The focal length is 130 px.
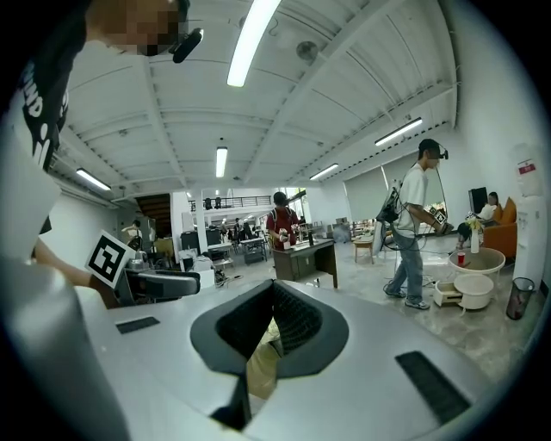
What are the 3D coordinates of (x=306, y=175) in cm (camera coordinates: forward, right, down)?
(413.4, 105.2, -145.3)

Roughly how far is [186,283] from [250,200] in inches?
182.25

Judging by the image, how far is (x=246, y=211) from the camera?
4537 millimetres

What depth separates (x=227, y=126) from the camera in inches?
74.35

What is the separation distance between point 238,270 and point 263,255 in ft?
3.455

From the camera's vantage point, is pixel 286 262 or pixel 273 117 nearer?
pixel 286 262

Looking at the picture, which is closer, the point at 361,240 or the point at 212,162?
the point at 361,240

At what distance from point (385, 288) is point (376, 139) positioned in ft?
11.226

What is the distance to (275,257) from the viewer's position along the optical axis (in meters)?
1.728

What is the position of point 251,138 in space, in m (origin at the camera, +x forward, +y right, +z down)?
(2.343, -0.473, -1.621)

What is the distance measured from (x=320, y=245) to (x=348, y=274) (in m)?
1.020

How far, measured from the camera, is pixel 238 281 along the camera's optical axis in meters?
2.555

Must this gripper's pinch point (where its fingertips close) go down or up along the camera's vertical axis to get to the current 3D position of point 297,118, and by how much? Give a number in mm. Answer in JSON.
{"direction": "up", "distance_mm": 1840}

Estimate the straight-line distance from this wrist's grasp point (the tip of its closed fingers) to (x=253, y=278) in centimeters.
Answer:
284.1

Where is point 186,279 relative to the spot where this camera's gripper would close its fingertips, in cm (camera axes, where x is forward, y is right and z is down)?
(6.1, -13.1, 4.1)

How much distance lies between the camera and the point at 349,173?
160.55 inches

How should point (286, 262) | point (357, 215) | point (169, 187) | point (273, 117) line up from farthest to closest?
point (357, 215) → point (169, 187) → point (273, 117) → point (286, 262)

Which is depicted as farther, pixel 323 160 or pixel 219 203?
pixel 219 203

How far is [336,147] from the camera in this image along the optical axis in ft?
9.648

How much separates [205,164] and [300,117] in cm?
246.3

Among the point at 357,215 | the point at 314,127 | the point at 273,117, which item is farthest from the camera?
the point at 357,215

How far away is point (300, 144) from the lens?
2763 millimetres

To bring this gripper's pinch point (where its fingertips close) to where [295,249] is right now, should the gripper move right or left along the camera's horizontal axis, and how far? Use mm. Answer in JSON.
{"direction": "right", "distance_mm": 256}

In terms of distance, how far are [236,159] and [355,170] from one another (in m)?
3.875

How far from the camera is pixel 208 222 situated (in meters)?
4.226

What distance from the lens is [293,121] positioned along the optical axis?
201.1cm

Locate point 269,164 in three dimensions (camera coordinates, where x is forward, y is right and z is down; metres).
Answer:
(3.558, -0.156, -1.548)
